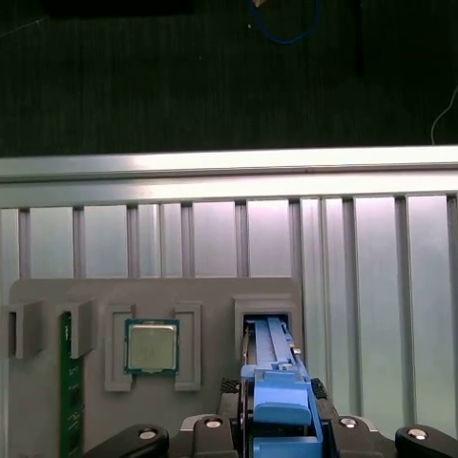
[INFO] the processor chip seen at (x=151, y=339) camera range: 9.9 in
[INFO] object width the processor chip seen at (x=151, y=339): 1.4 in
